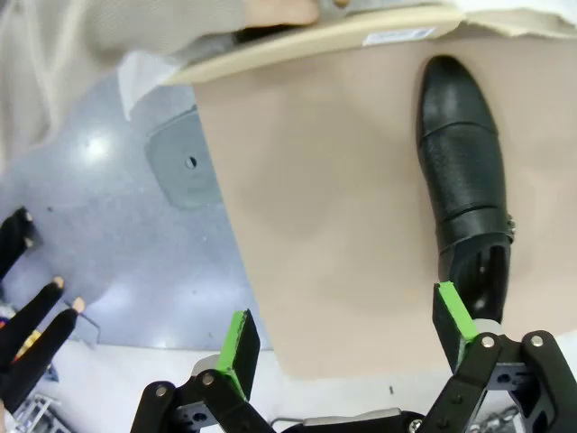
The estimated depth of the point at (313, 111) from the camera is 0.311 m.
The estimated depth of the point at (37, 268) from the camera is 1.835 m.
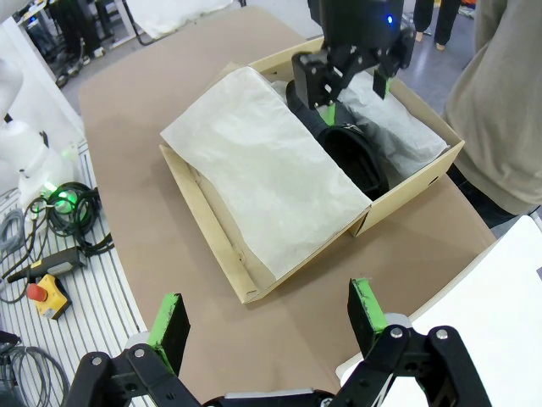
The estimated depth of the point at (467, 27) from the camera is 2.272 m.
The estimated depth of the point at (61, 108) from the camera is 1.523 m.
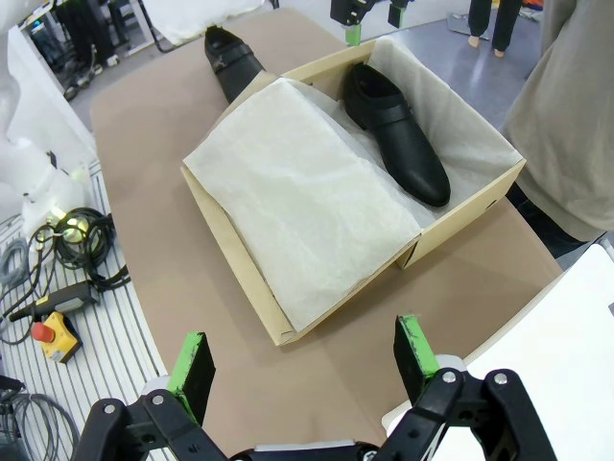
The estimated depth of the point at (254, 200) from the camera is 0.510 m.
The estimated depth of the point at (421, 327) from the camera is 0.445 m.
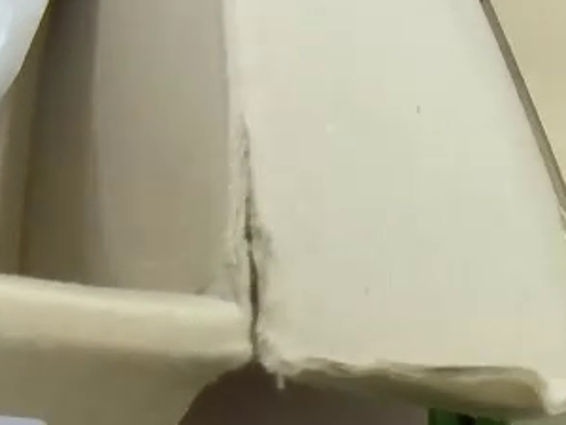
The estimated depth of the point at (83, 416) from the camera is 0.082 m.
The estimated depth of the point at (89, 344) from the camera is 0.067 m.
